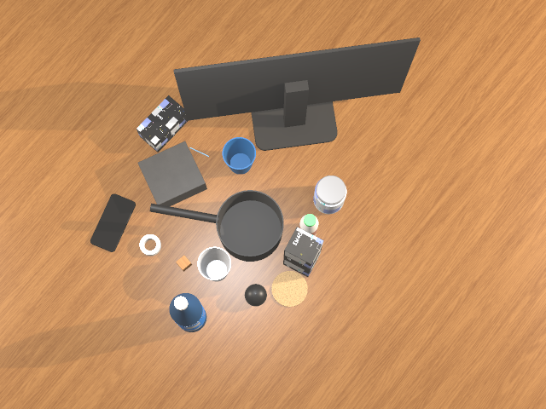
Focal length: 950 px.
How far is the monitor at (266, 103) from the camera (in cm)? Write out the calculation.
Real size ≈ 55.1 cm
Opposite edges: (186, 114), (401, 86)
Apparent size = √((401 - 186)² + (114 - 86)²) = 217 px
Distance = focal length · real size / apparent size = 950 · 55.1 / 217 = 241.2 cm
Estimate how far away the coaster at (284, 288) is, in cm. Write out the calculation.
Real size ≈ 9.2 cm
Opposite edges: (271, 288), (307, 288)
Apparent size = 307 - 271 = 36 px
Distance = focal length · real size / apparent size = 950 · 9.2 / 36 = 242.8 cm
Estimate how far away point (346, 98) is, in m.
2.43
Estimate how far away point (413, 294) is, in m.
2.42
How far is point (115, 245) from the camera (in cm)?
244.0
